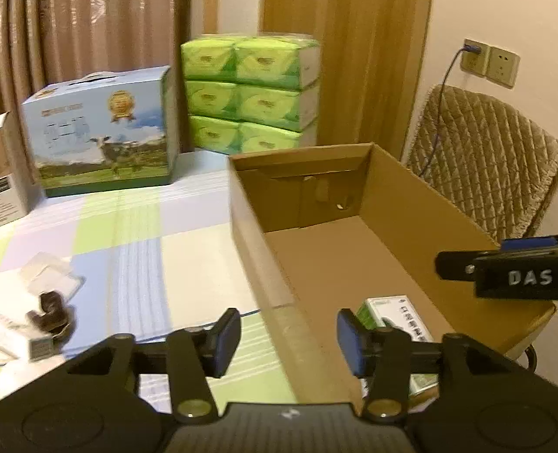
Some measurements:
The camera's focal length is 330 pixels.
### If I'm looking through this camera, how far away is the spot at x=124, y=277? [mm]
That's 391 mm.

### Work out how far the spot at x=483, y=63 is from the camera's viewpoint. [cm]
Around 62.3 cm.

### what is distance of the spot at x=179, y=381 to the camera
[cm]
Its depth is about 7.0 cm.

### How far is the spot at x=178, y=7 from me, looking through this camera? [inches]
It's roughly 43.1 in from the lens.

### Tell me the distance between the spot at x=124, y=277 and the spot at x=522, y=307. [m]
I'd say 0.456 m.

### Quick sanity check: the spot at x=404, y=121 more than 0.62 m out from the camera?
Yes

